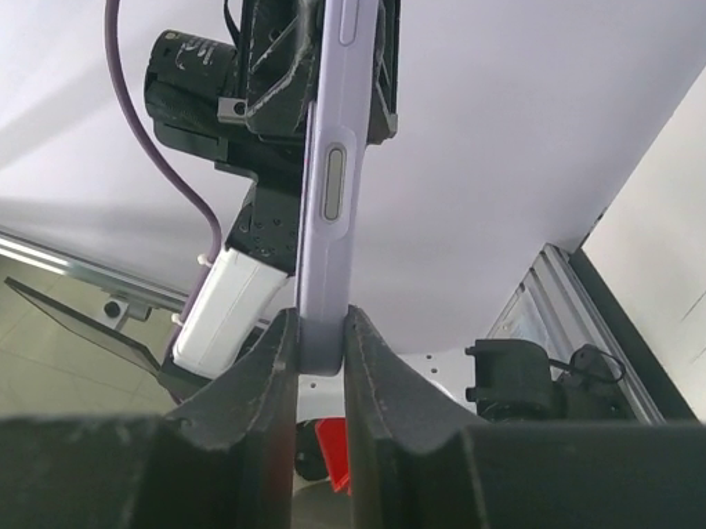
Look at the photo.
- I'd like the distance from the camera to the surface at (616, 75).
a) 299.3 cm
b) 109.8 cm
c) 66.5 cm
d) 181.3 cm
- c
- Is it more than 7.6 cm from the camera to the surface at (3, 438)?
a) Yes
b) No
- b
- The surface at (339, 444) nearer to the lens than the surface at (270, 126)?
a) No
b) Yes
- a
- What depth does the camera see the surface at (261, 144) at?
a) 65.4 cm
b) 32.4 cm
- b
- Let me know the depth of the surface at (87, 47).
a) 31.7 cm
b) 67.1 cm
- b
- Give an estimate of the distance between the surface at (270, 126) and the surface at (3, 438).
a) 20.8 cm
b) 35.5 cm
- a
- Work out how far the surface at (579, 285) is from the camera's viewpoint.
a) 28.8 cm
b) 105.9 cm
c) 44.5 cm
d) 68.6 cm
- d
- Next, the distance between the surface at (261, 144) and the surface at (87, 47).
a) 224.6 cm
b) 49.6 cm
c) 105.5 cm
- b
